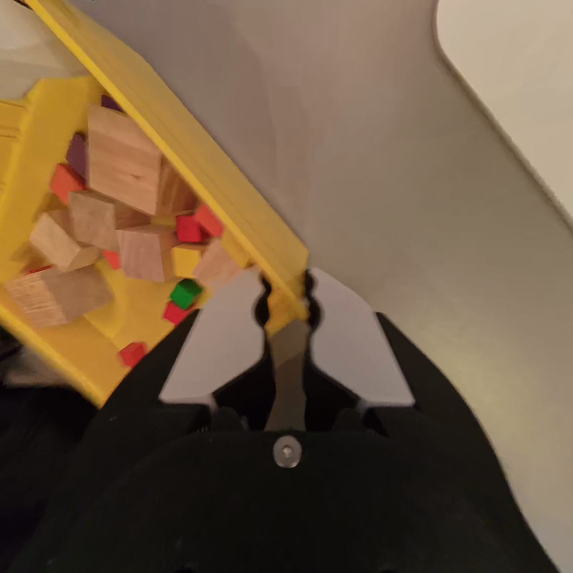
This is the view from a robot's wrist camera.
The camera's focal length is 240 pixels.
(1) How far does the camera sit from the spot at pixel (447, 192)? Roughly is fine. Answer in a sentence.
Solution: Its depth is about 0.16 m.
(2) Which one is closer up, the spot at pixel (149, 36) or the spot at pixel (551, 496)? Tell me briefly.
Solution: Closer: the spot at pixel (149, 36)
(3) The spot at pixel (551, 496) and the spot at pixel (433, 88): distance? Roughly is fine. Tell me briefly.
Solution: About 0.38 m.
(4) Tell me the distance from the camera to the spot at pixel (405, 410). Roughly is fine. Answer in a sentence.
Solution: That's 0.06 m.
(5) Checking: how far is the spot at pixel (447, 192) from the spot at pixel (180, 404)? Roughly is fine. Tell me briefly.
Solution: Looks like 0.19 m.
